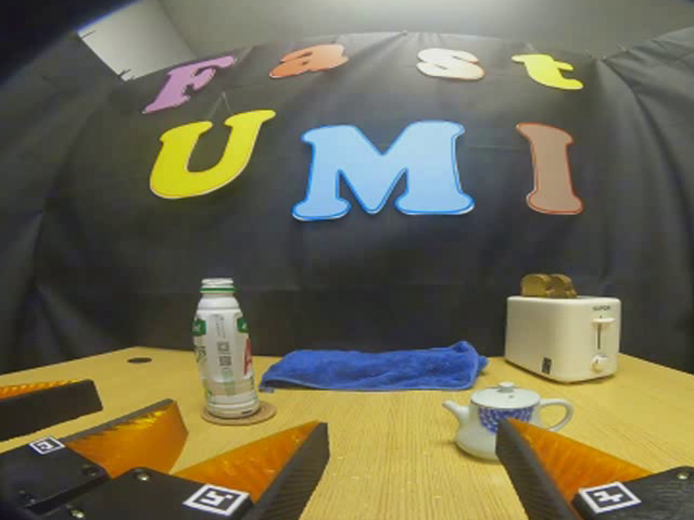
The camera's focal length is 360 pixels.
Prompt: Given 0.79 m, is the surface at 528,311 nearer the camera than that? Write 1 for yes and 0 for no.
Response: 1

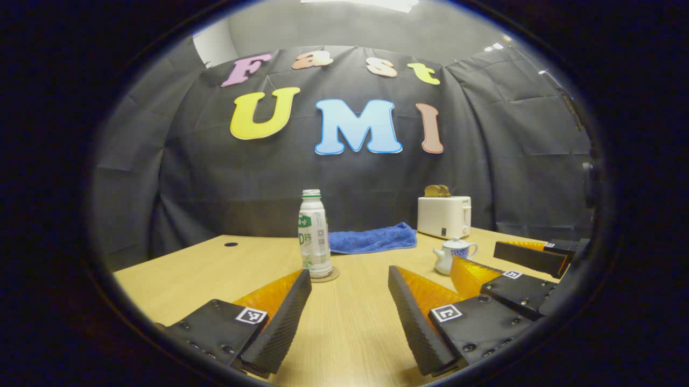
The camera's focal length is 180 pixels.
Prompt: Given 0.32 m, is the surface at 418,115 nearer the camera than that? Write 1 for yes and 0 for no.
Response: 0

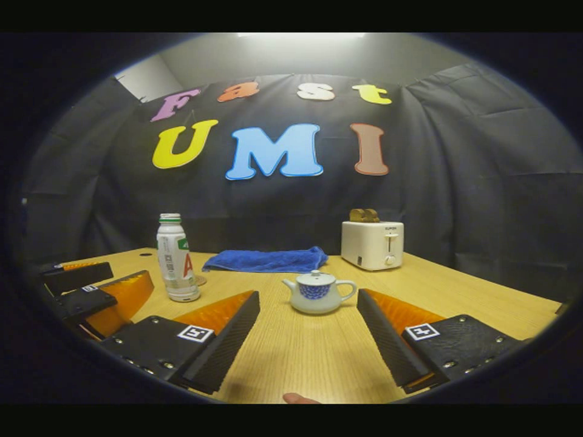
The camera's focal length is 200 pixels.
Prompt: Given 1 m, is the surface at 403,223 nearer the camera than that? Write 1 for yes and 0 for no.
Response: 1

